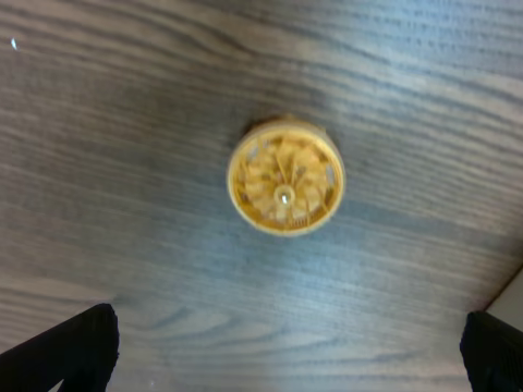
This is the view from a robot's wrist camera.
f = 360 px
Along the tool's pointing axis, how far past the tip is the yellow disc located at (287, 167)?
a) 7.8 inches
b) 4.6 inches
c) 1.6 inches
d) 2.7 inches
d
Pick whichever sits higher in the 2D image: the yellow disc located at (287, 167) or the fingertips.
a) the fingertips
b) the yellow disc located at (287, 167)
b
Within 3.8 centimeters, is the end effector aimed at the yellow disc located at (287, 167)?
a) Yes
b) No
a
